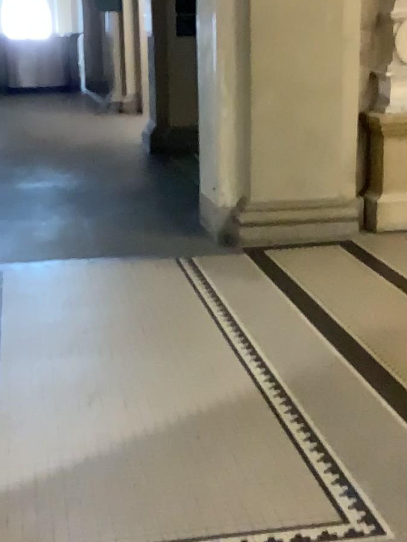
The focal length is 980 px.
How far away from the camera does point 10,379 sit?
400 cm

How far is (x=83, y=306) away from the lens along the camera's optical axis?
16.0 feet

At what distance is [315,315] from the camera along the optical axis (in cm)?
472

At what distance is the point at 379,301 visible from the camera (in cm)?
490

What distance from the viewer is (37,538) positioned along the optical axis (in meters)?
2.82

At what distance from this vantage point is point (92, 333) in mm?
4508

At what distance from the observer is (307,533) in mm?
2826

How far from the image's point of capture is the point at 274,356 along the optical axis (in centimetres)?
421

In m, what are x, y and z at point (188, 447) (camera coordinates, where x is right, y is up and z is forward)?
(-0.05, -0.61, 3.38)

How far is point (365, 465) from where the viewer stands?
127 inches
